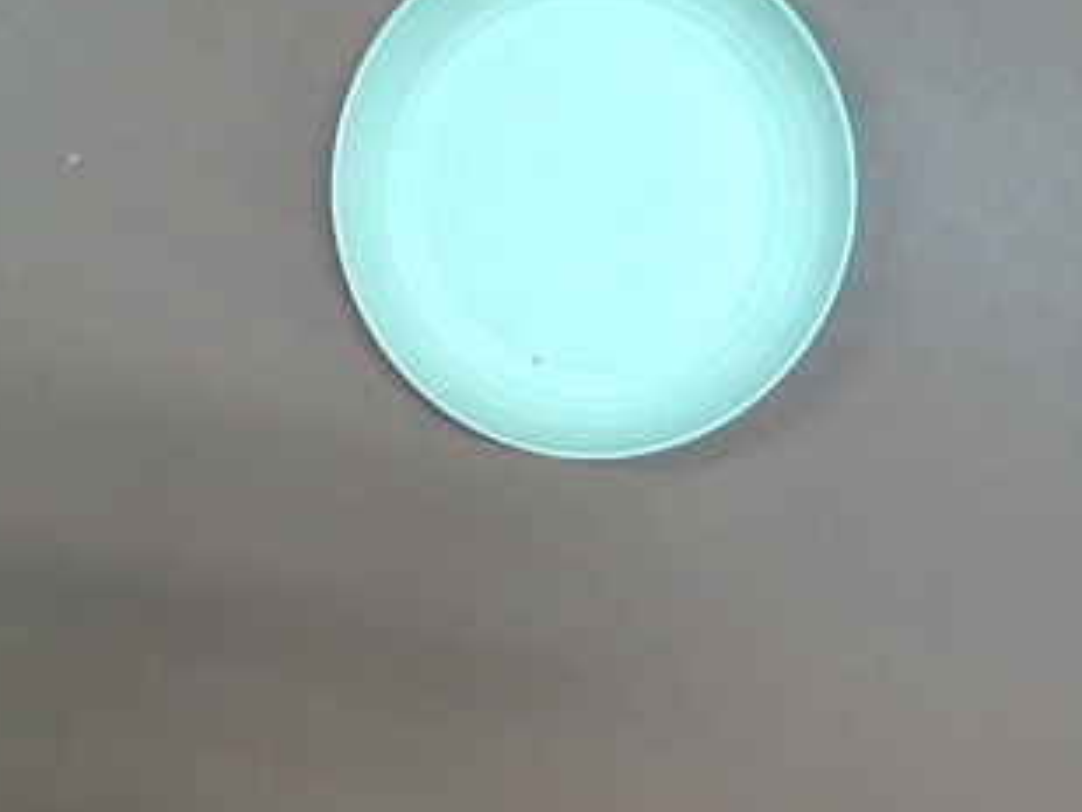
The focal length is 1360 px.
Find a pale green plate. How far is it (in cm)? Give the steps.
Pixel: (597, 166)
Edges: (406, 374), (780, 0)
Size in pixels = √((780 - 406)² + (374 - 0)²) = 529 px
Real size ≈ 22.7 cm
Distance from the camera = focal length × real size / size in pixels = 1360 × 22.7 / 529 = 58.4 cm
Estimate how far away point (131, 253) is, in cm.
61.1
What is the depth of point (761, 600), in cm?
63.7
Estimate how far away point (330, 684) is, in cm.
65.0
